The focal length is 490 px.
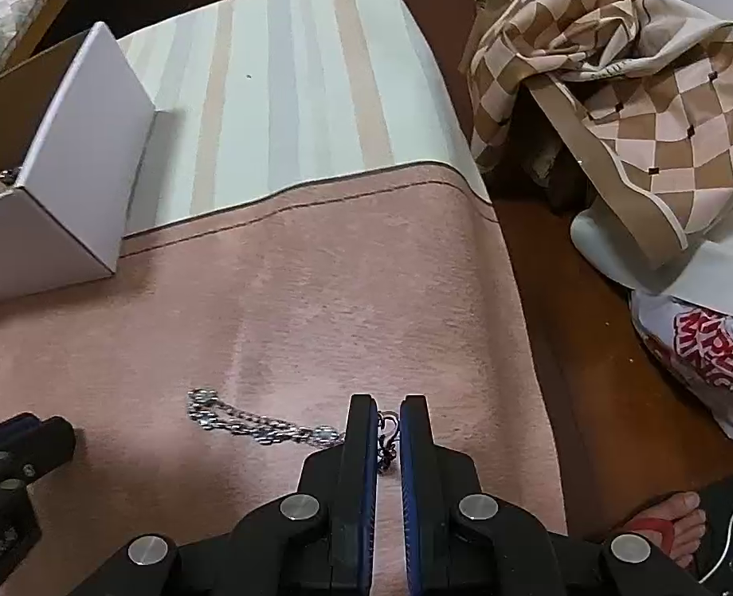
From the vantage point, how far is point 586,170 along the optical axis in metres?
0.47

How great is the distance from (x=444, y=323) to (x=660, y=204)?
1.274 feet

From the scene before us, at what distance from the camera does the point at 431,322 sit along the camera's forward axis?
175 mm

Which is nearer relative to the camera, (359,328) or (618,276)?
(359,328)

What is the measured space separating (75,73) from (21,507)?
18.3 centimetres

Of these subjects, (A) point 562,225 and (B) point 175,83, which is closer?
(B) point 175,83

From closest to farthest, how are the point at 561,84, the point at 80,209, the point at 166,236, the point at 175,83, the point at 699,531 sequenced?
the point at 80,209, the point at 166,236, the point at 175,83, the point at 699,531, the point at 561,84

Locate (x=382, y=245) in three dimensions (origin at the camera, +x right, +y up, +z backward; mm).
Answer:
(6, 21, -193)

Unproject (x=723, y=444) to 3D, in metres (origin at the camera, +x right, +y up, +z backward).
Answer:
(0.454, -0.192, -0.488)

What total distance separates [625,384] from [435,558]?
59.1cm

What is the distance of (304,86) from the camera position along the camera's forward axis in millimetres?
245

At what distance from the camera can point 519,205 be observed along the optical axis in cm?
70.2

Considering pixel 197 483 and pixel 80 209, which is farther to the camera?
pixel 80 209

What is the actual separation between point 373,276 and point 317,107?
0.10 m

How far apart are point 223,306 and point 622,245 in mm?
520

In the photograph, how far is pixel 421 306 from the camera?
0.587 ft

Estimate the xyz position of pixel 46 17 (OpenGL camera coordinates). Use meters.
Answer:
(-0.630, 0.534, -0.688)

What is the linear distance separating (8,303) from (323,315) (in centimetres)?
18.7

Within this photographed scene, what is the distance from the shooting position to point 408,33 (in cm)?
25.0

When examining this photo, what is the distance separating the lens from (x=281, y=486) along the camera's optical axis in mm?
157

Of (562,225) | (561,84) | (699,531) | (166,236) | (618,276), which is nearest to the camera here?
(166,236)

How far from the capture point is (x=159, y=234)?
218 millimetres

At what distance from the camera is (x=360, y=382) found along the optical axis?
169 mm
